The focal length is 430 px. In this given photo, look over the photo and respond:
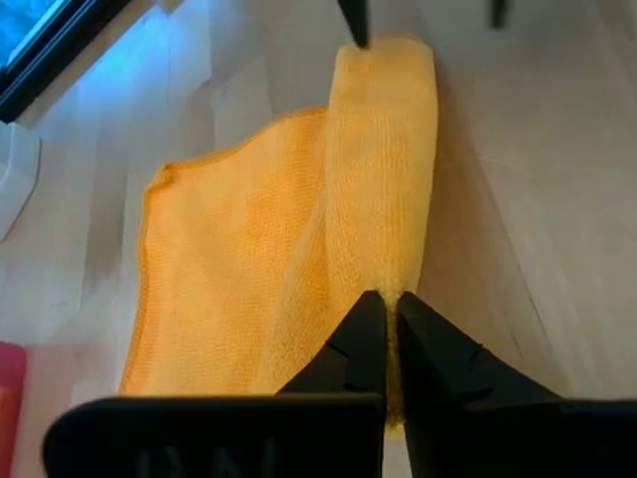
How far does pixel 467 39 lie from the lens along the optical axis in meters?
0.185

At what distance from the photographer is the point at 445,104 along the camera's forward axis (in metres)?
0.181

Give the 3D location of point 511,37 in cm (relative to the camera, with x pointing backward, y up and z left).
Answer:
(-17.1, 8.3, -8.0)

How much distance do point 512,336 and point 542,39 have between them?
0.117 m

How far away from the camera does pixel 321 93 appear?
0.231 meters

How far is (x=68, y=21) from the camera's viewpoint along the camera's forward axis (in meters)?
0.495

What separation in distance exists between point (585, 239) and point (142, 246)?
0.244 meters

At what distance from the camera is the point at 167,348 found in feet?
0.749

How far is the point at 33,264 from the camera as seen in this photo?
385mm

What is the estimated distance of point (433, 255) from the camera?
0.163 metres

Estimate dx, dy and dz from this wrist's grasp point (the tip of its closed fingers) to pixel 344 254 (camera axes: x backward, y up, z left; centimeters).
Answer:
(-2.3, 1.6, 1.1)

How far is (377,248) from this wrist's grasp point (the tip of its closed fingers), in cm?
2.2

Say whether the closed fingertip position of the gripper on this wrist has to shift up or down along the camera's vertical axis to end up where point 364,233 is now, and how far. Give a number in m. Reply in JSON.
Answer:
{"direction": "up", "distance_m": 0.022}

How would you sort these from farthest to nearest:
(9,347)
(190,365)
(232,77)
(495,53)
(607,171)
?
(9,347) > (232,77) > (190,365) > (495,53) > (607,171)

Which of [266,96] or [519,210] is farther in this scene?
[266,96]

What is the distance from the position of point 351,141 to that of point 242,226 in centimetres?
9.2

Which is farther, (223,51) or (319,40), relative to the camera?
(223,51)

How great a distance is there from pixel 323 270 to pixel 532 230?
2.90 inches

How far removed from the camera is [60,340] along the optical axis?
1.036ft

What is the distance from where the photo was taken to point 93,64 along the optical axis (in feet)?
1.501

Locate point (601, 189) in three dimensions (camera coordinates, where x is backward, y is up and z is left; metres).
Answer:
(-0.133, 0.016, -0.093)

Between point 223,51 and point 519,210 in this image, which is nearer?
point 519,210

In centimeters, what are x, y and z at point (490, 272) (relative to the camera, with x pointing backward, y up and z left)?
(-14.7, -1.2, -6.1)

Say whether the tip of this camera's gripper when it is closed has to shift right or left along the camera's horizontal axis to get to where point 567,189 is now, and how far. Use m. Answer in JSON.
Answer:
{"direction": "right", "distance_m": 0.066}

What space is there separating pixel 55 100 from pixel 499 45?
0.488 m

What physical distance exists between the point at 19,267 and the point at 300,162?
329 millimetres

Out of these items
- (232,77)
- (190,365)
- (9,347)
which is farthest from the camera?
(9,347)
